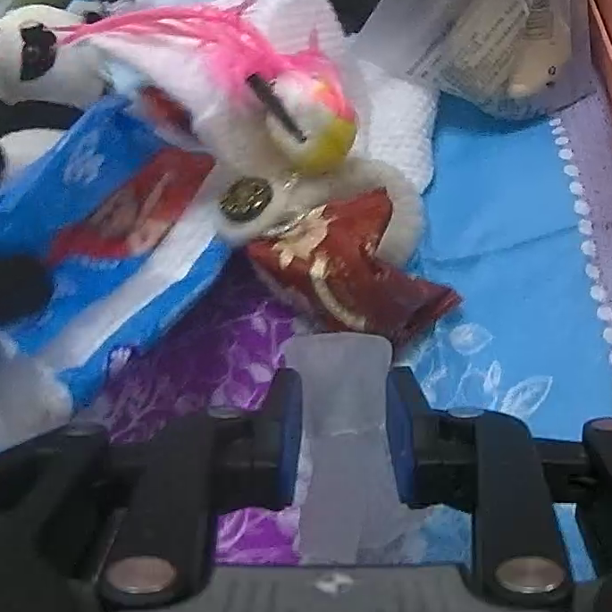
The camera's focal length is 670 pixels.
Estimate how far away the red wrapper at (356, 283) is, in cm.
22.6
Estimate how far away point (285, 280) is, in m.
0.220
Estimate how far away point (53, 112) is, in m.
0.260
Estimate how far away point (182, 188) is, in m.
0.233
